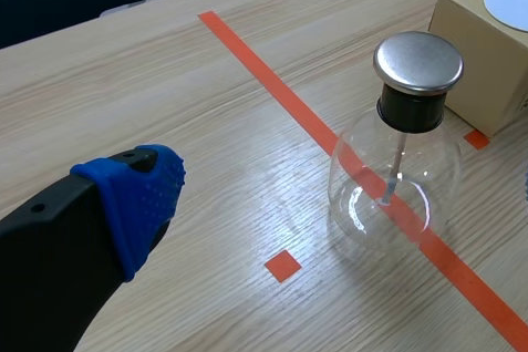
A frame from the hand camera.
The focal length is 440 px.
Which way should the flask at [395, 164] slide to reach the nearer side edge of the photo, left or right?
Answer:
Right.
With the camera turning leftward, would whatever is at the centre of the current view leave the shot later or earlier than the flask?
Answer:
Later.
